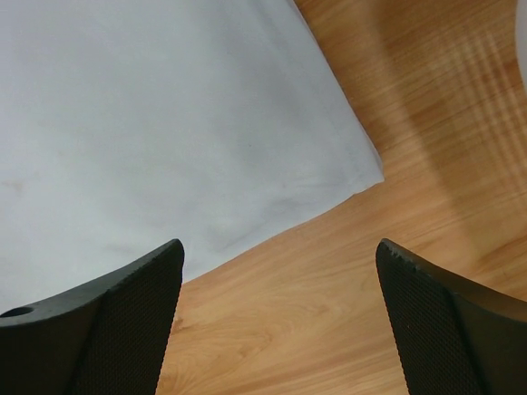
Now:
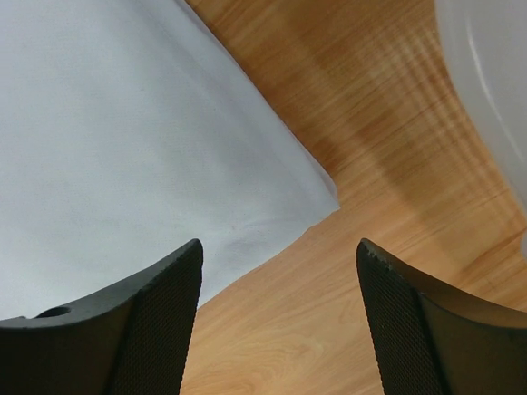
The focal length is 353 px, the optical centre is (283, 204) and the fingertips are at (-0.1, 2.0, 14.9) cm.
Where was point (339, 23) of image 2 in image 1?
[412, 17]
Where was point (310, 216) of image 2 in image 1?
[356, 184]
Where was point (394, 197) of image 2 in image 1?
[431, 180]
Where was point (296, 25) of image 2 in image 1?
[373, 14]
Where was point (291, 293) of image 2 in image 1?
[322, 256]
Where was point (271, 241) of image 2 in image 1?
[316, 203]
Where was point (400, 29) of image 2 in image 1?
[465, 29]
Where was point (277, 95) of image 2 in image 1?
[344, 74]
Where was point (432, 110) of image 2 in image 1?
[480, 106]
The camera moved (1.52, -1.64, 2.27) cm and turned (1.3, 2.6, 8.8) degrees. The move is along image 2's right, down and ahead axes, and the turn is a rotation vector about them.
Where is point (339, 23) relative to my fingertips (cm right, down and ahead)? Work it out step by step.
In image 1: (412, 17)
Lens distortion: small
Without the rotation = (412, 17) rotated by (-1.3, -2.6, -8.8) degrees = (364, 14)
Parallax in x = 364 - 339 = 25 px
Pixels from centre = 364 - 283 = 81 px
Depth = (focal length * move right - pixels from centre * move ahead) / parallax = (353 * 1.52 - 81 * 2.27) / 25 = (536.56 - 183.87) / 25 = 352.69 / 25 = 14.1 cm
Right of the camera ≈ 2.3 cm
Down from the camera ≈ -7.4 cm
Offset = (right, down, depth) - fingertips = (2.3, -7.4, 14.1) - (-0.1, 2.0, 14.9) = (2.4, -9.4, -0.8) cm
Between the fingers? no
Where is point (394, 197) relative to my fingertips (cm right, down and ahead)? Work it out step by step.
In image 1: (431, 180)
Lens distortion: small
Without the rotation = (431, 180) rotated by (-1.3, -2.6, -8.8) degrees = (408, 168)
Parallax in y = 168 - 197 = -29 px
Pixels from centre = 168 - 204 = -36 px
Depth = (focal length * move down - pixels from centre * move ahead) / parallax = (353 * (-1.64) - (-36) * 2.27) / (-29) = (-578.92 - (-81.72)) / (-29) = -497.2 / (-29) = 17.1 cm
Right of the camera = (x - centre x) * depth / focal length = (394 - 283) * 17.1 / 353 = 5.4 cm
Down from the camera = (y - centre y) * depth / focal length = (197 - 204) * 17.1 / 353 = -0.3 cm
Offset = (right, down, depth) - fingertips = (5.4, -0.3, 17.1) - (-0.1, 2.0, 14.9) = (5.5, -2.3, 2.2) cm
Between the fingers? no
